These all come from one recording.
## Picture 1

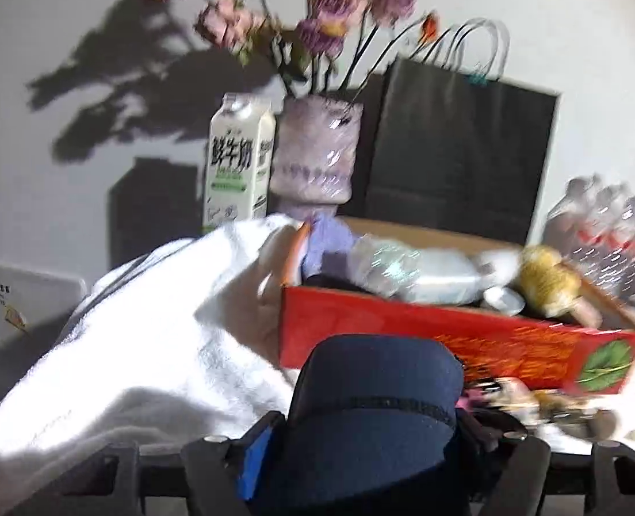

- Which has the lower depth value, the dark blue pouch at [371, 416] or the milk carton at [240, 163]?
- the dark blue pouch
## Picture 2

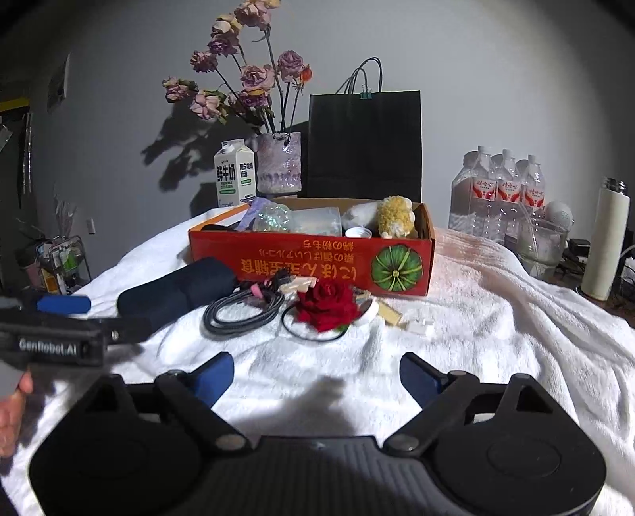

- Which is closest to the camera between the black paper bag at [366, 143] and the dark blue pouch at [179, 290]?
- the dark blue pouch
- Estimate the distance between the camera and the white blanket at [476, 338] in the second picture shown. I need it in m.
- 0.242 metres
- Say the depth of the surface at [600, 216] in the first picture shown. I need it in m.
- 0.618 metres
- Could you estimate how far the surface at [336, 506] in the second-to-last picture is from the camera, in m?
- 0.088 metres
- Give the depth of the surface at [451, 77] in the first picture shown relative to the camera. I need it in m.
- 0.546 metres
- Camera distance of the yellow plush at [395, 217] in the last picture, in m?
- 0.389 metres
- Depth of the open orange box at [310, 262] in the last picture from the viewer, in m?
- 0.337 metres
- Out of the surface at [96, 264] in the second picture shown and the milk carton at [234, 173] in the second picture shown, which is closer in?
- the milk carton at [234, 173] in the second picture shown
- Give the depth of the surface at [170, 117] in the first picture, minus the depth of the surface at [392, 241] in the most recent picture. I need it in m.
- 0.409 metres
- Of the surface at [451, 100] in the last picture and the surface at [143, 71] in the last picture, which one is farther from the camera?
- the surface at [143, 71] in the last picture
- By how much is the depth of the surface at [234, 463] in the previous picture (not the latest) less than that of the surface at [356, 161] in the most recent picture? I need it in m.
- 0.473 metres
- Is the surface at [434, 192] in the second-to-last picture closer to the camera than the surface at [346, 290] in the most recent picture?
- no
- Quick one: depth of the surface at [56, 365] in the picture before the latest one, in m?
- 0.254 metres
